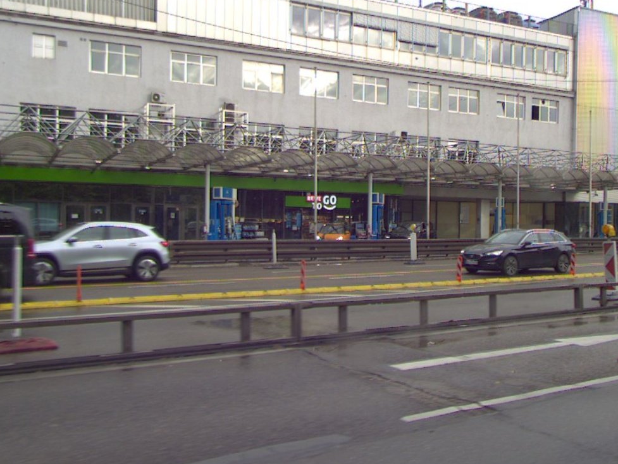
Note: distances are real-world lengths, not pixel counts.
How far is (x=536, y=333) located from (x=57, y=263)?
911 centimetres

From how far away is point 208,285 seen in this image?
15181 millimetres

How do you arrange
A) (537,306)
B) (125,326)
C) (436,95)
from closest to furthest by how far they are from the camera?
(125,326), (537,306), (436,95)

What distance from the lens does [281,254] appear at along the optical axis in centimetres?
2634

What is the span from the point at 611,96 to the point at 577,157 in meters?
13.5

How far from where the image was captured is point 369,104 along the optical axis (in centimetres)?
4427

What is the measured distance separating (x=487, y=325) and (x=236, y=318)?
3.91 m

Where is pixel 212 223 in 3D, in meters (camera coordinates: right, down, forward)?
(-5.04, -0.41, 32.36)

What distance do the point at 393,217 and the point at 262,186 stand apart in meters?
10.5

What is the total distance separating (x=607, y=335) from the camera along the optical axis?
846 cm

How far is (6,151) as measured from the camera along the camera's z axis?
105 feet

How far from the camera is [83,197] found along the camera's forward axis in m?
36.0

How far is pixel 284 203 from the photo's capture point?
4135 cm

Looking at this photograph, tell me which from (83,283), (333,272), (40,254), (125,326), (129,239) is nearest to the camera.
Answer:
(125,326)

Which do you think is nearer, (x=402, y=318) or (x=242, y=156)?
(x=402, y=318)

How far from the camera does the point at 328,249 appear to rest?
27.3 metres

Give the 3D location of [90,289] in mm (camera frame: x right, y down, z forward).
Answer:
(-4861, 1227, 13789)

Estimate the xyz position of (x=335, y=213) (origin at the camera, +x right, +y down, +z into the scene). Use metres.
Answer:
(2.09, -1.41, 50.12)

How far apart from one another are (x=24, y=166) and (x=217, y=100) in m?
12.1

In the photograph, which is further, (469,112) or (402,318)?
(469,112)

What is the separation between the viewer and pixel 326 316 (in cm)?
1035

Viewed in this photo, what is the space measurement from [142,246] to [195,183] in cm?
2201

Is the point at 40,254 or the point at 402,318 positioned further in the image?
the point at 40,254
